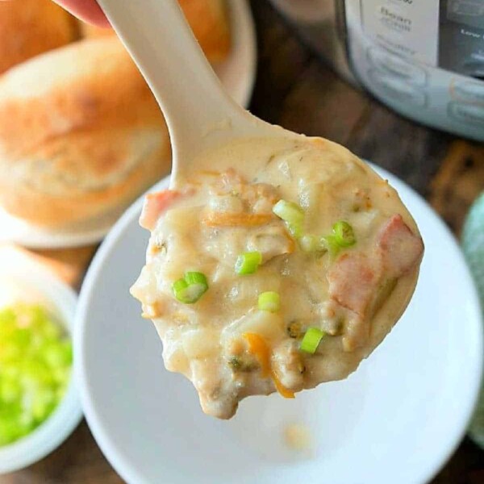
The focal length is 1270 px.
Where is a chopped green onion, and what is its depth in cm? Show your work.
Location: (190, 287)
Edges: (175, 297), (206, 277)
Size in pixels = sqrt((206 - 175)^2 + (297 - 277)^2) = 37 px
Actual size ≈ 1.1 cm
Distance from the camera = focal length * actual size / size in pixels = 1270 * 1.1 / 37 = 37.8 cm
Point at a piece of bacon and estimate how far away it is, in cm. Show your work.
Location: (354, 281)
Edges: (351, 310), (357, 252)
Size in pixels = sqrt((357 - 351)^2 + (310 - 252)^2) = 58 px
Actual size ≈ 1.7 cm
Distance from the camera = focal length * actual size / size in pixels = 1270 * 1.7 / 58 = 37.2 cm
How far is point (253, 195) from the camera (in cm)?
38.4
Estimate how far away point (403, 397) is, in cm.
45.8
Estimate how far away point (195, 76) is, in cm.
39.7
